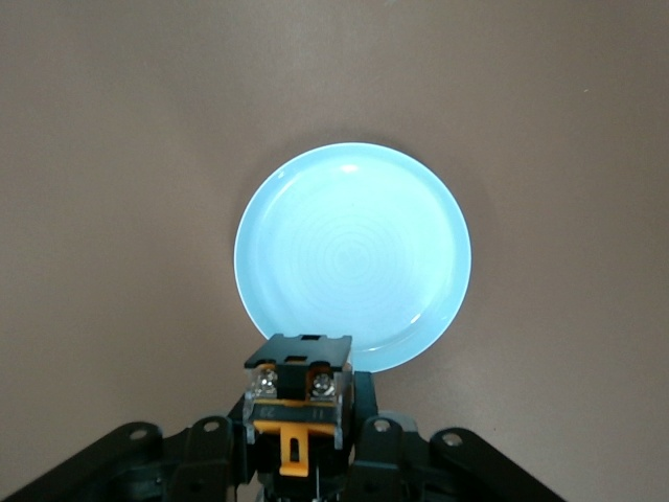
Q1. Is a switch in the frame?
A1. yes

